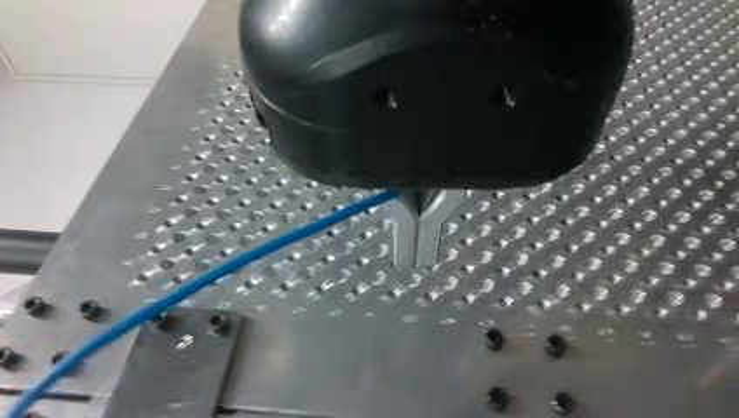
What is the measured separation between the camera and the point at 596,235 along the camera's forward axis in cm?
31.6

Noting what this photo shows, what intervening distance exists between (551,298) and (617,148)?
140mm

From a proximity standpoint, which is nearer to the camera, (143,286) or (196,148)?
(143,286)

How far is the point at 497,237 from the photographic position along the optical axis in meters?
0.316

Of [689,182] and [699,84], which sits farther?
[699,84]

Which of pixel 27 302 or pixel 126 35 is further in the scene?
pixel 126 35

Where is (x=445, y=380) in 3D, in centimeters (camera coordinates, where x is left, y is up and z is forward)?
(-3.5, -7.8, 25.7)

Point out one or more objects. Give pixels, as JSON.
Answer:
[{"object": "blue cable", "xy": [218, 269]}]

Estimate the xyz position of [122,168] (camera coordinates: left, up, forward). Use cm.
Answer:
(17.0, 3.6, 36.0)

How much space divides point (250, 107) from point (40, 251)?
0.571 feet

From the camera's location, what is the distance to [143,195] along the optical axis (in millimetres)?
342

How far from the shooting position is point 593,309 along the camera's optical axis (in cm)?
28.3

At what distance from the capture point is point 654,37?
46.1cm

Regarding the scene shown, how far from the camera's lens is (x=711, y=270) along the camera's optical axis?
0.298 meters

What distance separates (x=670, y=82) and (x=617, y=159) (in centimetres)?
10.9

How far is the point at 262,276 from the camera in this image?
0.299 m

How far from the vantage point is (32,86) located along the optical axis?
1.620 m

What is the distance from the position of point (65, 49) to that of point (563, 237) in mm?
1660
